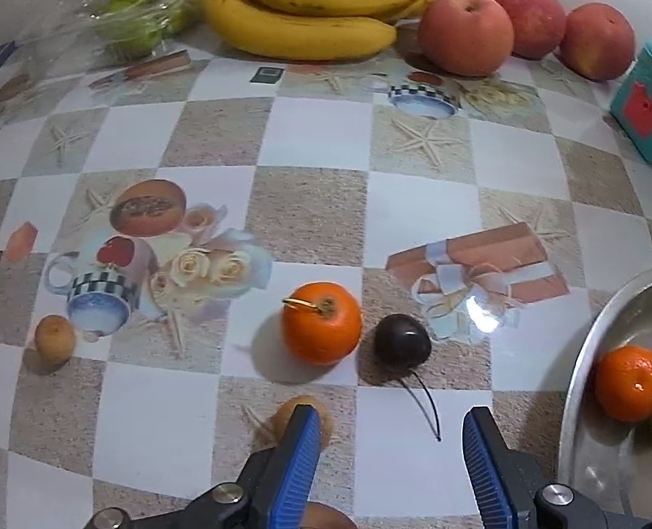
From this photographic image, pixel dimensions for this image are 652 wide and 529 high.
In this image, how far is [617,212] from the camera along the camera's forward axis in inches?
8.90

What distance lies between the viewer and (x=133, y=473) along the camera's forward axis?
164 mm

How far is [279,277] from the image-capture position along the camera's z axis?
0.21 metres

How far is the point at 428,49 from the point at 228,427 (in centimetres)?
27.9

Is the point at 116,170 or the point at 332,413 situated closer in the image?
the point at 332,413

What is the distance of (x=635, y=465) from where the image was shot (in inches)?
6.10

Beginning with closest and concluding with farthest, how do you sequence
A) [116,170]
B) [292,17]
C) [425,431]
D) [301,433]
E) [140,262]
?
[301,433] < [425,431] < [140,262] < [116,170] < [292,17]

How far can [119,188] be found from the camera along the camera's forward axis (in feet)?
0.78

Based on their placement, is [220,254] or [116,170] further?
[116,170]

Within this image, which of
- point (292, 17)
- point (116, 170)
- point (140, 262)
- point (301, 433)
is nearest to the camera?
point (301, 433)

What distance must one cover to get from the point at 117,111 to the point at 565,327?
1.091 ft

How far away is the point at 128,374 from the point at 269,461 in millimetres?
136

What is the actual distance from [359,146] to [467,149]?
0.07 metres

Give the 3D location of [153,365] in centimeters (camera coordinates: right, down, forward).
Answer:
(-8.7, 4.8, 18.9)

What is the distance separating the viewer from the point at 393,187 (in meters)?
0.23

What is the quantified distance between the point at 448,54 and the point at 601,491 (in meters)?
0.29

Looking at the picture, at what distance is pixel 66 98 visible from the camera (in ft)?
0.94

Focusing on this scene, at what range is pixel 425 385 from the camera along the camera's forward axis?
0.18 meters

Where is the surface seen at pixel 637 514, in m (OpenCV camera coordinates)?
(0.162, 0.132, 0.142)

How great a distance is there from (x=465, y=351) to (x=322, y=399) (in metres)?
0.07

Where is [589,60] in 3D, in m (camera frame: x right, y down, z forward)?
(0.223, -0.191, 0.279)

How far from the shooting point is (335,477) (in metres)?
0.17

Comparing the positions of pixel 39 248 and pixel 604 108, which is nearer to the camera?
pixel 39 248
